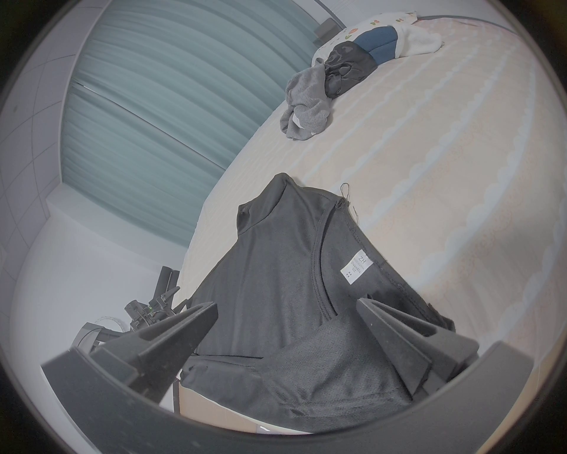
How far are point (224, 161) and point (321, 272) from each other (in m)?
1.619

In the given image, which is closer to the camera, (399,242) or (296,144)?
(399,242)

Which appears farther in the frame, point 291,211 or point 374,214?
point 291,211

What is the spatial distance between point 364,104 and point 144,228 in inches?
108.62

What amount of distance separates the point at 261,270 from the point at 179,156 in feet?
5.521

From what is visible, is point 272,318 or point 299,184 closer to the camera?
point 272,318

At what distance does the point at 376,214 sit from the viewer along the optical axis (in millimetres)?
148

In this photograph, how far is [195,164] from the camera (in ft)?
4.643

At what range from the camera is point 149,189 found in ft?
4.809

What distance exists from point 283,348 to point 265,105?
1.591 m

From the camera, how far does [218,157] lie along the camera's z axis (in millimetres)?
1414

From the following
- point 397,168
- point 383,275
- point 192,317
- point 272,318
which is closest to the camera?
point 192,317

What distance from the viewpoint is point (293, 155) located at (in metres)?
0.357

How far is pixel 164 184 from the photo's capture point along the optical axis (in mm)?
1476

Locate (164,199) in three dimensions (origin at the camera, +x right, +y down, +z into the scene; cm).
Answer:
(-150.5, -34.0, 161.4)

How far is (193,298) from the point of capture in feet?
1.519

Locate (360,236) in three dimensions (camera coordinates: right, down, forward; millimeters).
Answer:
(81, 10, 151)

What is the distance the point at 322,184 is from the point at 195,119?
5.026ft

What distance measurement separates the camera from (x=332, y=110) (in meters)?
0.314

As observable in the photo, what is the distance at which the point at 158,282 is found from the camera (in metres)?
1.738

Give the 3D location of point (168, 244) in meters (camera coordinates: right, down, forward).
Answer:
(-1.838, 0.287, 2.088)

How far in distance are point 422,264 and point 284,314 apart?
0.158m

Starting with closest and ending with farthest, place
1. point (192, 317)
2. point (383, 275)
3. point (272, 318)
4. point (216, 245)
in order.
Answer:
1. point (192, 317)
2. point (383, 275)
3. point (272, 318)
4. point (216, 245)
